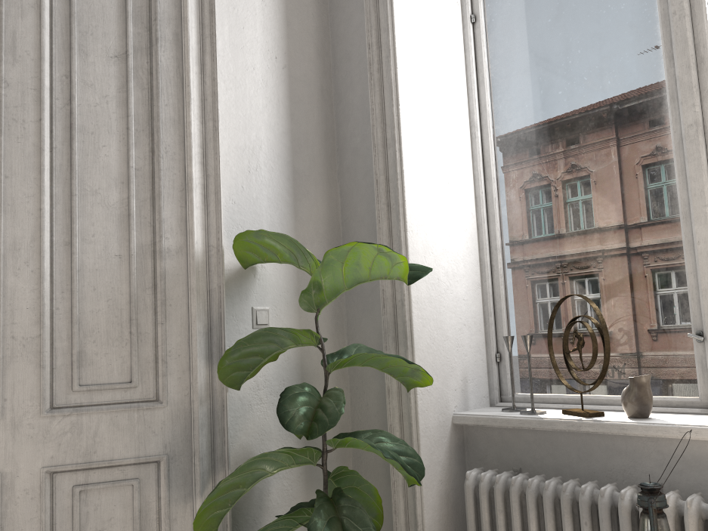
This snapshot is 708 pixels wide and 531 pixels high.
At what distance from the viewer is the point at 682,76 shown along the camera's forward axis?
2297 millimetres

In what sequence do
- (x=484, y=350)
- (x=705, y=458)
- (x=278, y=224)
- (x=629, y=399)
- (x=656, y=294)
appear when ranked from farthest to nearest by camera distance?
(x=484, y=350), (x=278, y=224), (x=656, y=294), (x=629, y=399), (x=705, y=458)

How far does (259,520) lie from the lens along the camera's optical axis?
2.37m

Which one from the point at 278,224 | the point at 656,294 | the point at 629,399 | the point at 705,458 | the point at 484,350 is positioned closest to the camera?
the point at 705,458

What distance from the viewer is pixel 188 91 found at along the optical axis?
236 cm

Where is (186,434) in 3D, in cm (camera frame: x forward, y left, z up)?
(223, 56, -56)

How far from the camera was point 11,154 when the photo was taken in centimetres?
215

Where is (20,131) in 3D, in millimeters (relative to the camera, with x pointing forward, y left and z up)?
(2164, 1079, 434)

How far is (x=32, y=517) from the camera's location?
6.69 ft

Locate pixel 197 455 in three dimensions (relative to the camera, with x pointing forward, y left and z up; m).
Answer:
(2.22, 0.52, -0.63)

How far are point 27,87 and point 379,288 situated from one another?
142cm

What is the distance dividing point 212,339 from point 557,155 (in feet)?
4.97

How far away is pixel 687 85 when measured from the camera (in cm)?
229

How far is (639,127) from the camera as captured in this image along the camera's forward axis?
2.44m

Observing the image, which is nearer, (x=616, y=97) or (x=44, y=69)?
(x=44, y=69)

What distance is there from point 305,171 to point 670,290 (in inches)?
56.4

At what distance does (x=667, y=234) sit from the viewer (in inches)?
92.7

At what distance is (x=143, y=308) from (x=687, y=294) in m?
1.85

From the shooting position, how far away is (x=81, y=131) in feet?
7.39

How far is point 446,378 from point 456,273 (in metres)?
0.43

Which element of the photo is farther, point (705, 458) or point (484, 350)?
point (484, 350)

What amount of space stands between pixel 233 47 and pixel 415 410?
1.52 meters

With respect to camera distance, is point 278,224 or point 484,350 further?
point 484,350
